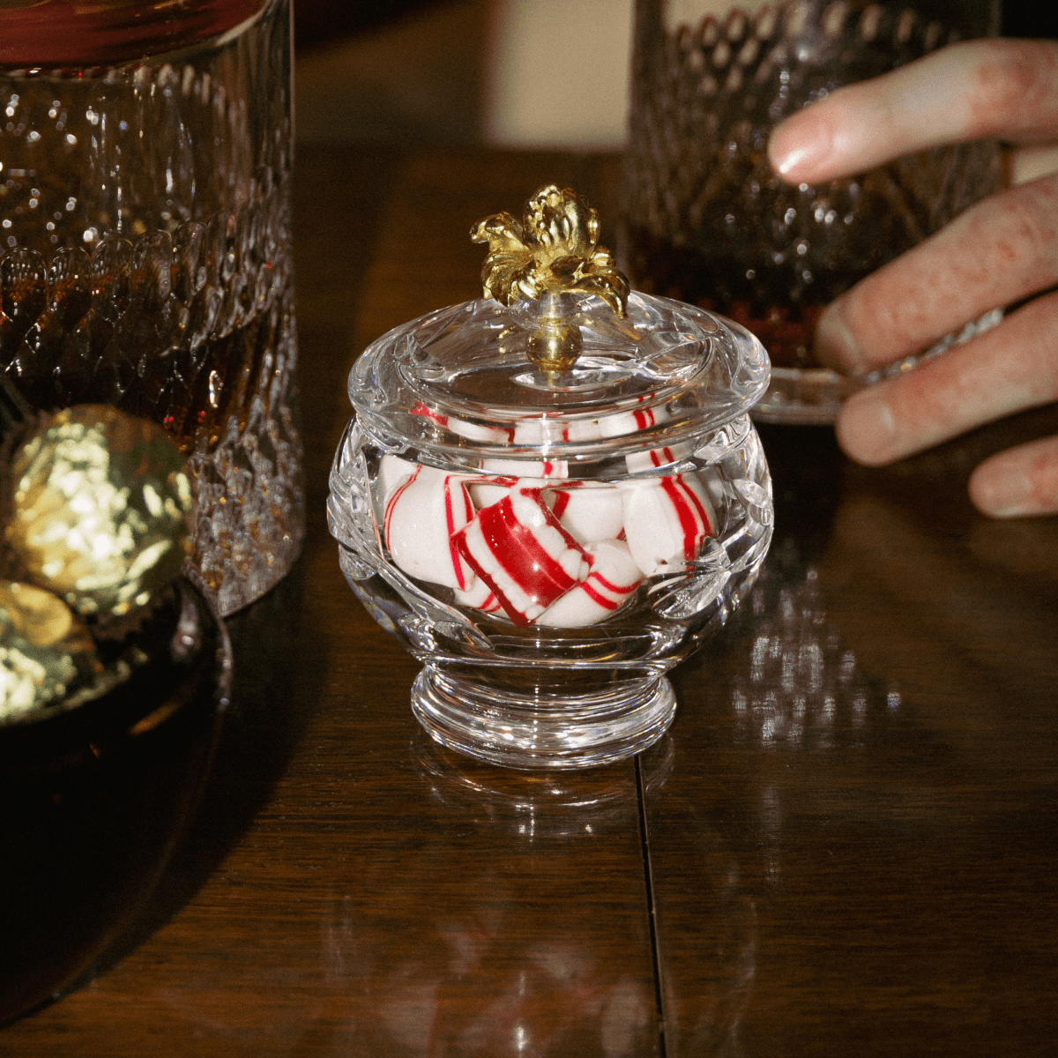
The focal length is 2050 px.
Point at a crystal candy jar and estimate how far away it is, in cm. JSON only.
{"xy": [552, 509], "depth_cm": 36.0}
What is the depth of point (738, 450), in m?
0.375
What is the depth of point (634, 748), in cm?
38.4
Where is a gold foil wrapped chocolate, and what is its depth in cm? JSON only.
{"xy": [100, 510], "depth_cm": 29.7}
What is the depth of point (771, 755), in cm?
38.7
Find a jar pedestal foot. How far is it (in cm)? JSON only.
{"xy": [543, 720], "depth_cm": 38.1}
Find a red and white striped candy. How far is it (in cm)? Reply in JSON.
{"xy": [523, 554], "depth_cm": 35.8}
